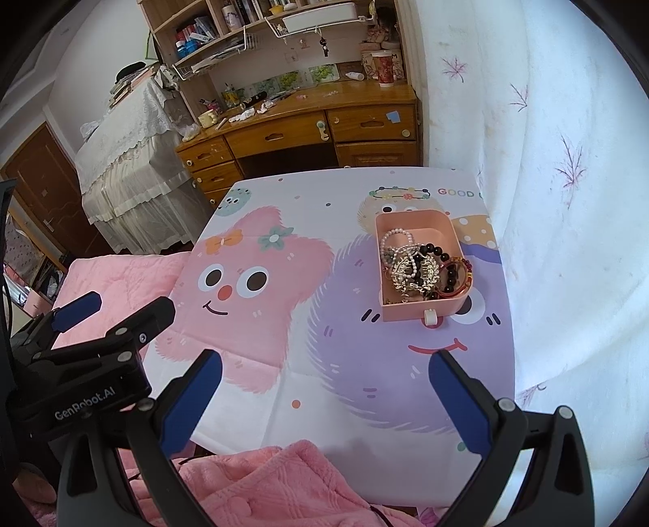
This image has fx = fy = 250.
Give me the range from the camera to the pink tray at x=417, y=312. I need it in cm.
The depth is 31.9 cm.

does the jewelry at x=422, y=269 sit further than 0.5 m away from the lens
No

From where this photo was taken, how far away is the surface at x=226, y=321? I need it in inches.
Its depth is about 16.2 in.

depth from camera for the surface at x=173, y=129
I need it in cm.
It's roughly 101.5 cm from the lens.

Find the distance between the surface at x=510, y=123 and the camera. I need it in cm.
24.9 cm.

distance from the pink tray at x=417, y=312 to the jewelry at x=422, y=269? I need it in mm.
Roughly 65 mm in a straight line.

